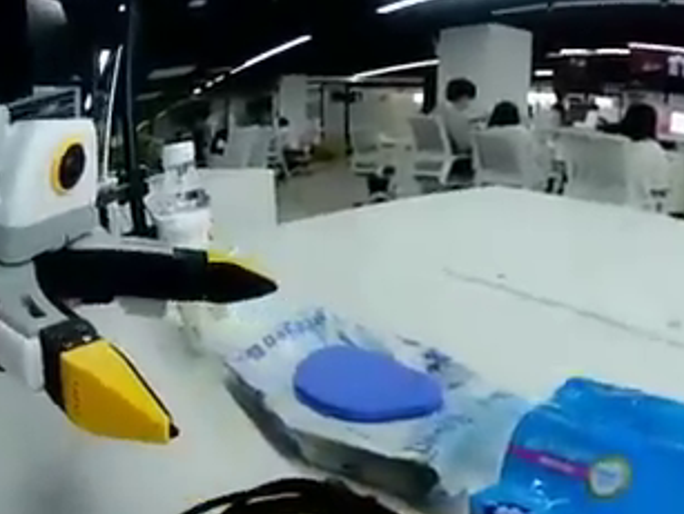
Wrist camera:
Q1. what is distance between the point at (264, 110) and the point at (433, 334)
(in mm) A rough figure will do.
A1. 5915 millimeters

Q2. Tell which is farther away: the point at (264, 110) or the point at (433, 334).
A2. The point at (264, 110)

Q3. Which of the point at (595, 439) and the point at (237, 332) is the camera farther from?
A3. The point at (237, 332)

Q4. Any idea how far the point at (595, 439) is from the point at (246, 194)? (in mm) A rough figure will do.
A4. 2304 millimeters

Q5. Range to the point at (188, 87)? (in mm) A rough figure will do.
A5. 5658 millimeters

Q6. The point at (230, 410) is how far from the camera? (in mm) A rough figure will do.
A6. 319 millimeters

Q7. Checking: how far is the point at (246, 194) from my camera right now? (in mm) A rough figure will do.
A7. 2347 millimeters

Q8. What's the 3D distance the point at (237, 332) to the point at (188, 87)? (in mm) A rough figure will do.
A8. 6026 millimeters

